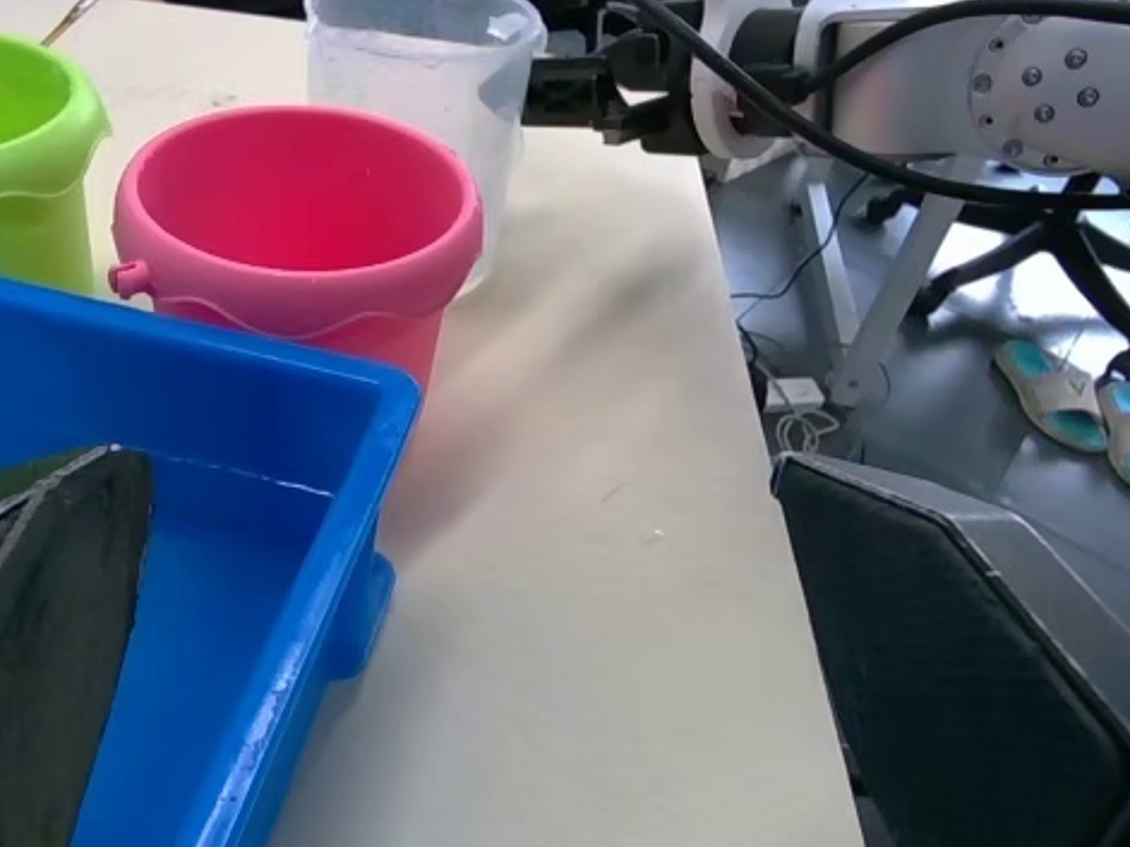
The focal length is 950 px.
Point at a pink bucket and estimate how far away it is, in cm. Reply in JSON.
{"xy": [313, 224], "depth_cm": 34.6}
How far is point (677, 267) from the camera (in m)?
0.458
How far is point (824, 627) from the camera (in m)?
0.089
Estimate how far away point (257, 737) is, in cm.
17.2
